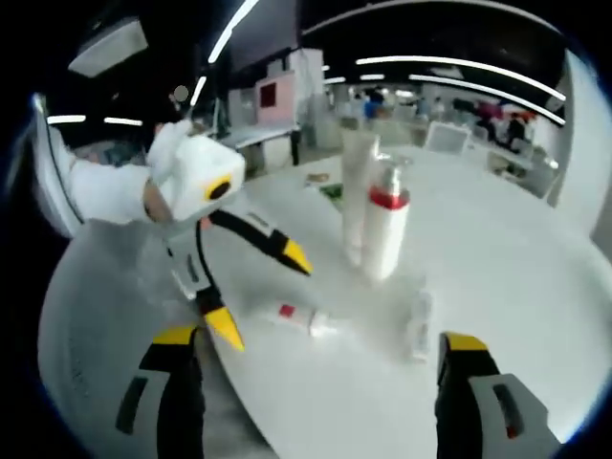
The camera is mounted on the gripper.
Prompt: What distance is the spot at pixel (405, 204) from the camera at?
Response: 7.8 in

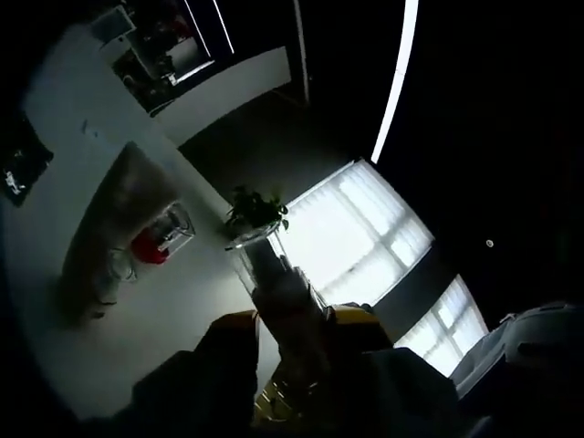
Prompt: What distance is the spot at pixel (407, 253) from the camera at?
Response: 90.1 in

